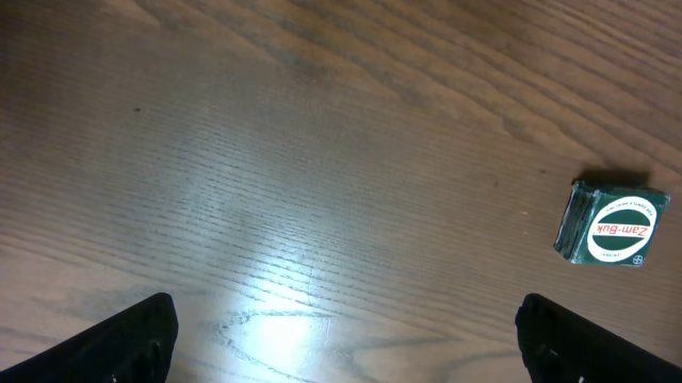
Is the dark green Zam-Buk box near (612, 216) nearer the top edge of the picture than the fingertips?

Yes.

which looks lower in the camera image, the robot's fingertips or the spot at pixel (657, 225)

The robot's fingertips.

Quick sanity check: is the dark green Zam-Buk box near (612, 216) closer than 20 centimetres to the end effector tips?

No.

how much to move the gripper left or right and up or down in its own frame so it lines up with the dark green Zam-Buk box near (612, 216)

Right: 20.2 centimetres, down: 5.8 centimetres.

